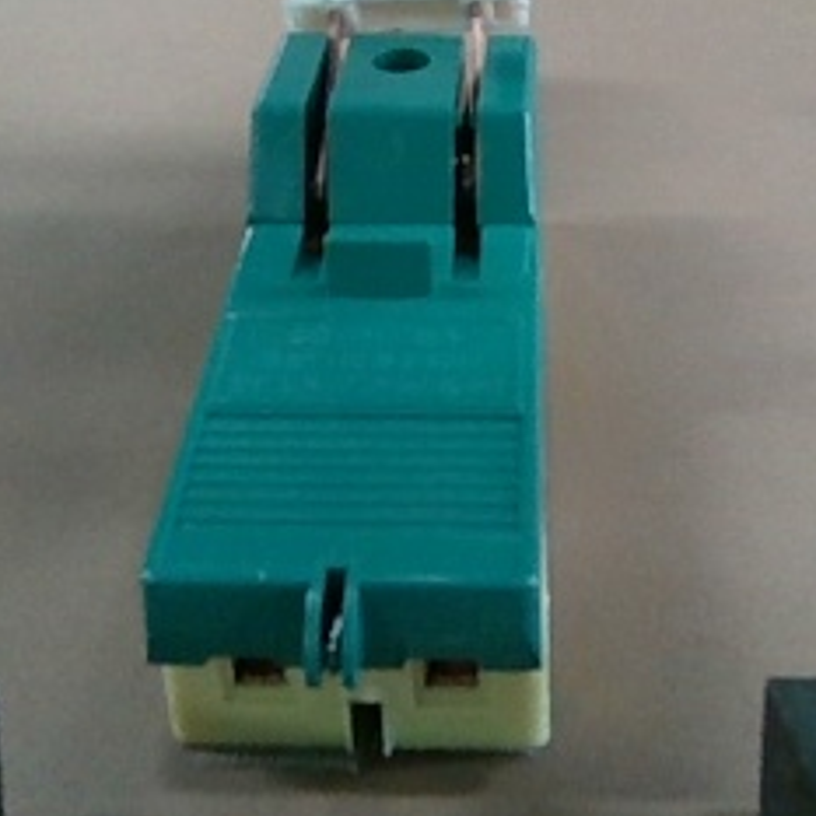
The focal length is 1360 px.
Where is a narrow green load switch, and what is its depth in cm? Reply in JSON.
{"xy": [348, 551], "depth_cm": 14.6}
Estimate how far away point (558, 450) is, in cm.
20.2
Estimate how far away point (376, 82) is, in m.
0.199
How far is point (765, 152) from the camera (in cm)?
27.8
